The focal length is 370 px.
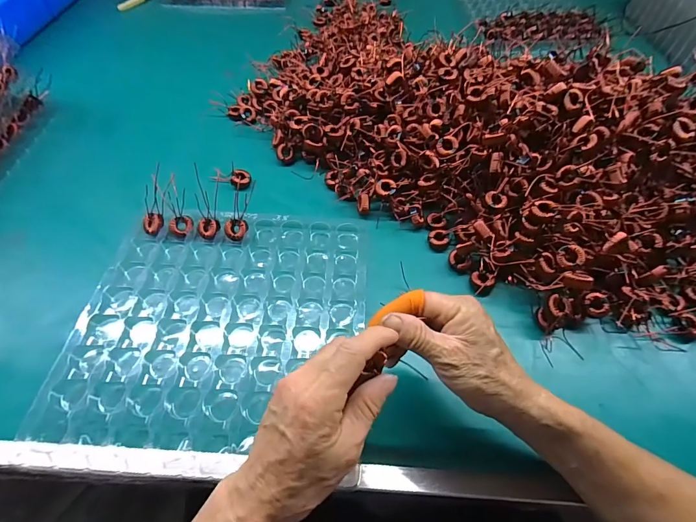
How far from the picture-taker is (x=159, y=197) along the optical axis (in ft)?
1.482

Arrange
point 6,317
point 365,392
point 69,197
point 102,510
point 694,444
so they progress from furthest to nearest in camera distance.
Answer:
point 102,510 → point 69,197 → point 6,317 → point 694,444 → point 365,392

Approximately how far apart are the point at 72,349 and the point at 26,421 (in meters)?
0.067

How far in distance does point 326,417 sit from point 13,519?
0.645m

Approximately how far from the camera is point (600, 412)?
0.349 m

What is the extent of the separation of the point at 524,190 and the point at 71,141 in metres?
0.649

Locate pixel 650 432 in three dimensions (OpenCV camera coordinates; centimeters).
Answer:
(28.2, 16.0, 34.1)

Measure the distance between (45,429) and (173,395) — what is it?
105mm

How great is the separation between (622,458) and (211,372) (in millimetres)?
336

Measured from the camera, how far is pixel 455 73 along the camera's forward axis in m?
0.481

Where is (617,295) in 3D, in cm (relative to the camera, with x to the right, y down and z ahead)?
(29.3, 3.8, 39.8)

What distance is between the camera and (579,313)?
0.389 meters

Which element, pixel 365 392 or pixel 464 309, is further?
pixel 464 309

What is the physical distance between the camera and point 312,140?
19.94 inches

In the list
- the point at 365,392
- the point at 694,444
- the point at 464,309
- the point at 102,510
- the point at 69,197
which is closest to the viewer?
the point at 365,392

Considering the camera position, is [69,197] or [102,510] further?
[102,510]

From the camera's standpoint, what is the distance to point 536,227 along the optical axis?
0.393 m

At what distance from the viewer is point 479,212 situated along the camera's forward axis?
1.431 feet

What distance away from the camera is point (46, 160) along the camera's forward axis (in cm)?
53.9

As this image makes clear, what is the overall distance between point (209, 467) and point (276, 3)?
36.34 inches

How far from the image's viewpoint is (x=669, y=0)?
0.731 m

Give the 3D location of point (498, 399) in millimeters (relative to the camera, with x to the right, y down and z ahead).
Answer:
(107, 99, 261)

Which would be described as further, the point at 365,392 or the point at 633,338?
the point at 633,338
